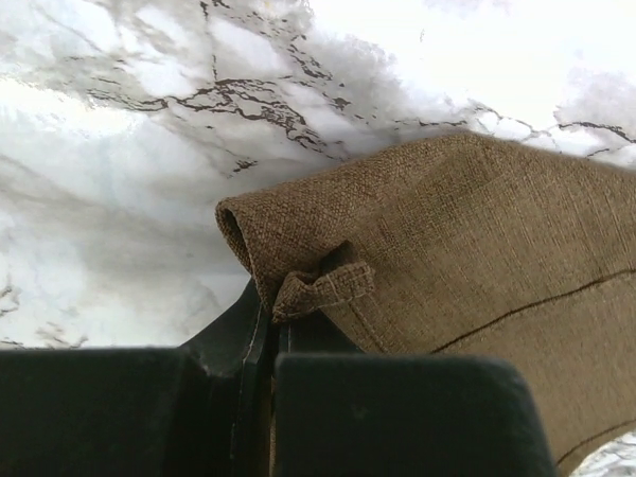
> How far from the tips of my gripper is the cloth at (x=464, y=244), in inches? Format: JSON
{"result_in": 2.9}
